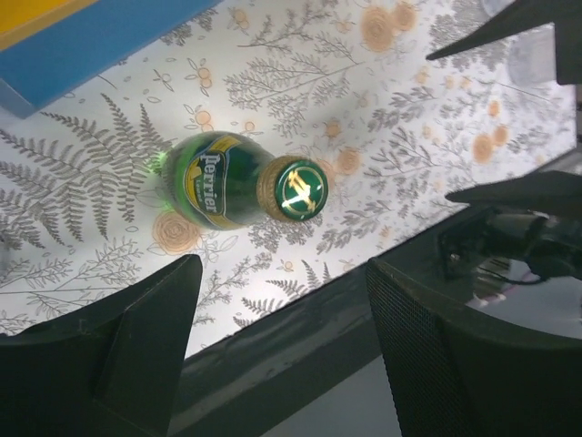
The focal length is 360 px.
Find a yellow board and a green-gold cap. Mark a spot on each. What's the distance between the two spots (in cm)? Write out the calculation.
Yellow board: pixel (23, 17), depth: about 13.1 cm
Green-gold cap: pixel (292, 187), depth: about 14.0 cm
Difference in the image plane: about 11.8 cm
Depth difference = 14.0 - 13.1 = 0.9 cm
Total distance = sqrt(difference in the image plane^2 + depth difference^2) = sqrt(11.8^2 + 0.9^2) = 11.8 cm
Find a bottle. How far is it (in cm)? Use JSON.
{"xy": [225, 182], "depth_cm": 18.0}
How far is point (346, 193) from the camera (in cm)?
38.1
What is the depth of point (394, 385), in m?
0.111
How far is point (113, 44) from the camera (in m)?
0.258
